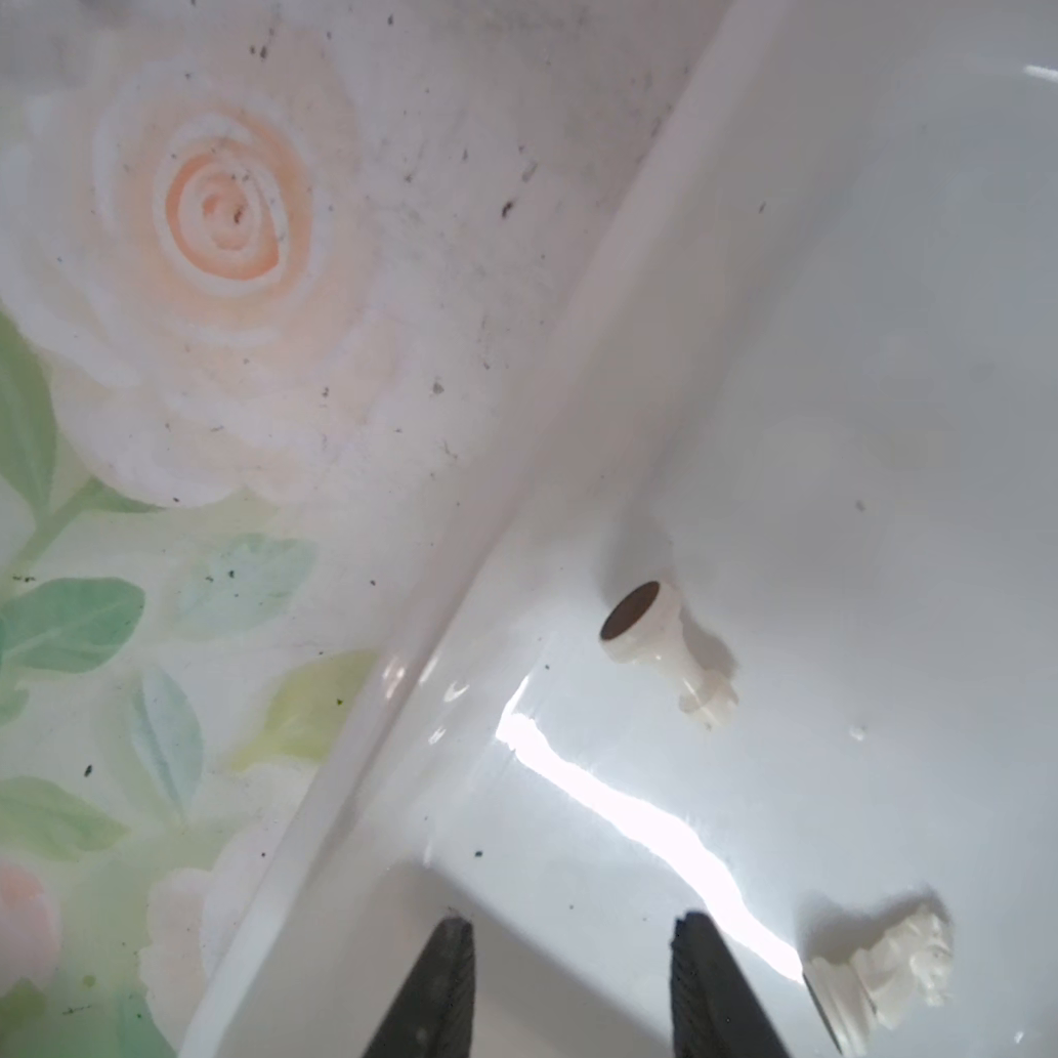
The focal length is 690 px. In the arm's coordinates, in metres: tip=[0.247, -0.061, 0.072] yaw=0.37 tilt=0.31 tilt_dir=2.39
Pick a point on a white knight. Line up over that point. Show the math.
White knight: pixel (883, 974)
Going straight down, the gripper lands at: (606, 761)
Offset right in the image ≈ 0.062 m
Offset up in the image ≈ -0.044 m
Image right, in the arm's axes = (cos(yaw), sin(yaw)) = (cos(0.37), sin(0.37)) = (0.932, 0.362)
Image up, in the arm's axes = (-sin(yaw), cos(yaw)) = (-0.362, 0.932)
Move = offset right * image right + offset up * image up = 0.062 * (0.932, 0.362) + (-0.044) * (-0.362, 0.932) = (0.074, -0.019) m
Goal = tip + move = (0.247, -0.061) + (0.074, -0.019) = (0.321, -0.080) m
Distance to move = sqrt(0.074^2 + (-0.019)^2) = 0.076 m
Lined up before the move (within 0.02 m)? 0.076 >= 0.02, so no
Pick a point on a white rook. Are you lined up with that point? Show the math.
White rook: pixel (671, 650)
Going straight down, the gripper lands at: (606, 761)
Offset right in the image ≈ 0.013 m
Offset up in the image ≈ 0.024 m
Image right, in the arm's axes = (cos(yaw), sin(yaw)) = (cos(0.37), sin(0.37)) = (0.932, 0.362)
Image up, in the arm's axes = (-sin(yaw), cos(yaw)) = (-0.362, 0.932)
Move = offset right * image right + offset up * image up = 0.013 * (0.932, 0.362) + 0.024 * (-0.362, 0.932) = (0.003, 0.027) m
Goal = tip + move = (0.247, -0.061) + (0.003, 0.027) = (0.250, -0.034) m
Distance to move = sqrt(0.003^2 + 0.027^2) = 0.027 m
Lined up (within 0.02 m)? 0.027 >= 0.02, so no
